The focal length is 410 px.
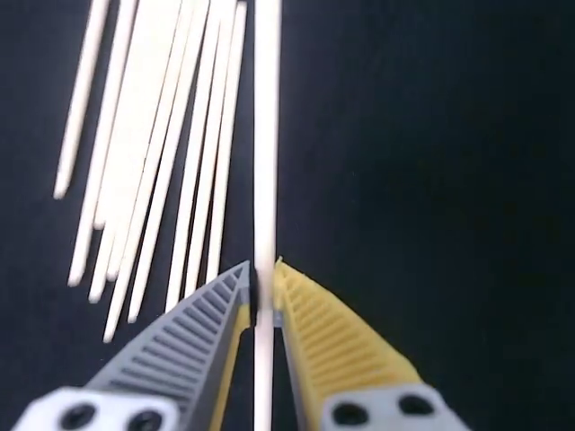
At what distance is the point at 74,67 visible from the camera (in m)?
0.181

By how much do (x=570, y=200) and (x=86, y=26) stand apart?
241 mm

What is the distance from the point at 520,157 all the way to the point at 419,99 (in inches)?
2.31

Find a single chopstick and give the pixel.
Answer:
[266,136]

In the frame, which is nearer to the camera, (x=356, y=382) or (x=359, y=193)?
(x=356, y=382)

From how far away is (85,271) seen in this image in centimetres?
20.5

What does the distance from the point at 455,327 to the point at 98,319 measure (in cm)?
18.9

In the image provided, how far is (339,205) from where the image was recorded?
0.201 m

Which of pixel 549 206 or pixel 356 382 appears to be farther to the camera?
pixel 549 206

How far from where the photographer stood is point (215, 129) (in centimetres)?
18.9

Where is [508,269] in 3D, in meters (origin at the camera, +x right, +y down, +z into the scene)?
(0.119, 0.031, 0.212)

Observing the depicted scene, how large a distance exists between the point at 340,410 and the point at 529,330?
0.196 meters

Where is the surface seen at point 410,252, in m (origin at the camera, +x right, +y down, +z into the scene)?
(0.068, 0.022, 0.208)

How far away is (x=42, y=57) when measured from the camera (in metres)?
0.179

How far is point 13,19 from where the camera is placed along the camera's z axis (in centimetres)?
17.5

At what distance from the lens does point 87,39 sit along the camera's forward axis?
0.177 meters

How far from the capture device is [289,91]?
0.185 meters
